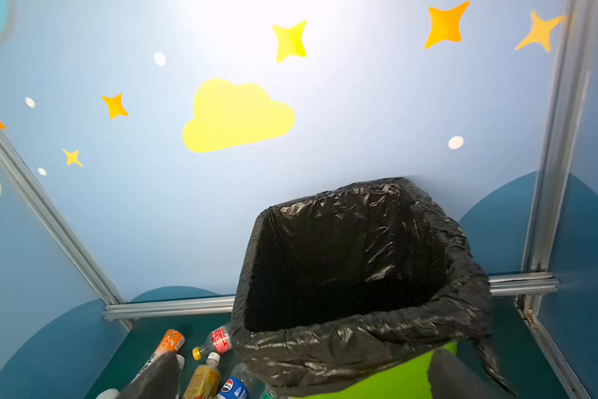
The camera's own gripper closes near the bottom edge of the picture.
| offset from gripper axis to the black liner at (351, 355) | 2.3 inches to the right, 6.9 inches down |
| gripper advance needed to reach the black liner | 5.4 inches |
